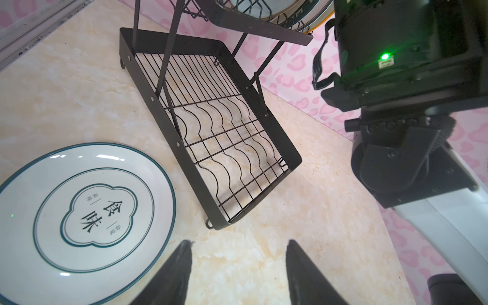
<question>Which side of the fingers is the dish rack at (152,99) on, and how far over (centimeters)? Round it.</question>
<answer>15 cm to the left, more or less.</answer>
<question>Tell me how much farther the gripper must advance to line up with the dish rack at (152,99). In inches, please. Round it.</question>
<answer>The dish rack at (152,99): 10 in.</answer>
